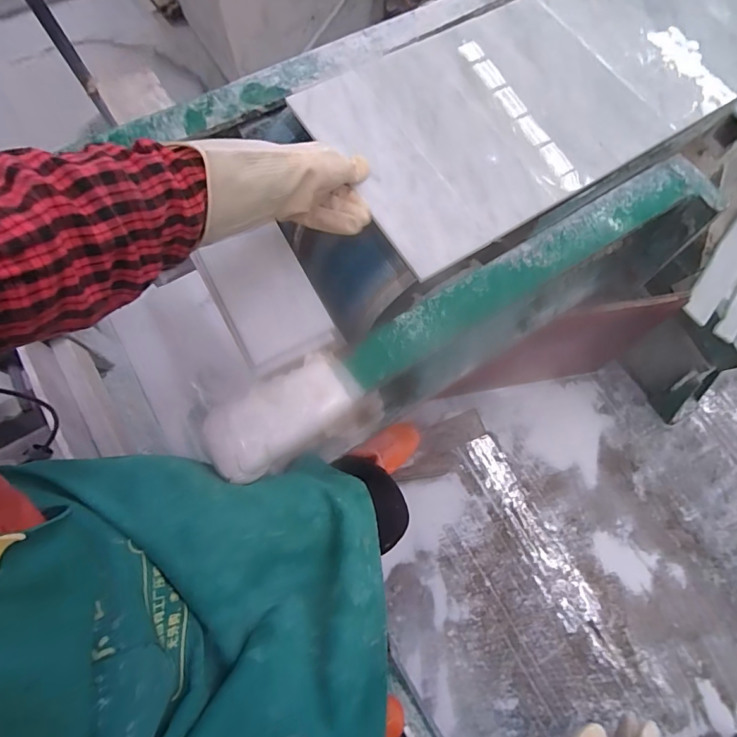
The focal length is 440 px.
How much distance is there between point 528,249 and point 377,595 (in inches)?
17.26

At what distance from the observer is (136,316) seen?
52.38 inches

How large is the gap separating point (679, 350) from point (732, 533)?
0.504 meters

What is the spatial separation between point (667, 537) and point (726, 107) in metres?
0.978

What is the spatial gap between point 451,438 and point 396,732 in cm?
55.2

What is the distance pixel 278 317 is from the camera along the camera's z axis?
0.537m

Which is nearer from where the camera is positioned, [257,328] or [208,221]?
[208,221]

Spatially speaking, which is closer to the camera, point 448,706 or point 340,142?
point 340,142

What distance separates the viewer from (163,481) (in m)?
0.442

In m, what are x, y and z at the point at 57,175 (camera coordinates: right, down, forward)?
(-0.197, -0.123, 0.297)

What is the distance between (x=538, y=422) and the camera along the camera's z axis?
1.186 meters

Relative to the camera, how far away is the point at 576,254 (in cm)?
53.9

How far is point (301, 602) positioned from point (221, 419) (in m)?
0.209

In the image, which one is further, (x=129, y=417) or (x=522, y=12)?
(x=129, y=417)

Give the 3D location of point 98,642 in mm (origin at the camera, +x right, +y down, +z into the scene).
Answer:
(-193, 198, 325)

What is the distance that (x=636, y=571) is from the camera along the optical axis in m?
1.051

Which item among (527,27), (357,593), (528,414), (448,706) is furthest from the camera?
(528,414)

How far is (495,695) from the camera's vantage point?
0.979 m

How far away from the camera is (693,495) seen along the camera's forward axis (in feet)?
3.625

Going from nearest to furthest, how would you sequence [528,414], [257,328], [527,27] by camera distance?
1. [257,328]
2. [527,27]
3. [528,414]

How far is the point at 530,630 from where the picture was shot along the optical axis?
101.8cm

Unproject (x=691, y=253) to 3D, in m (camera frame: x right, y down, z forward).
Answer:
(0.674, -0.238, 0.880)

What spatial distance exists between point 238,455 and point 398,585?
0.789 meters
